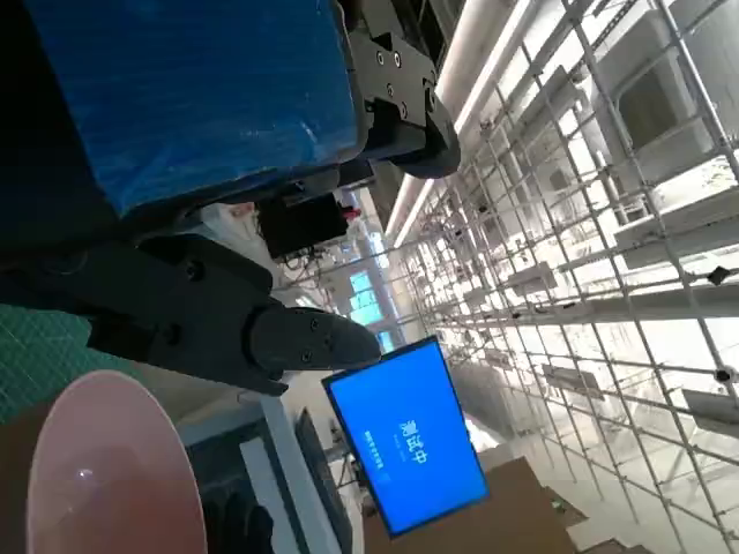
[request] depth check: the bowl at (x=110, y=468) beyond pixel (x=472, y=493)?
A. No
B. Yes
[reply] A
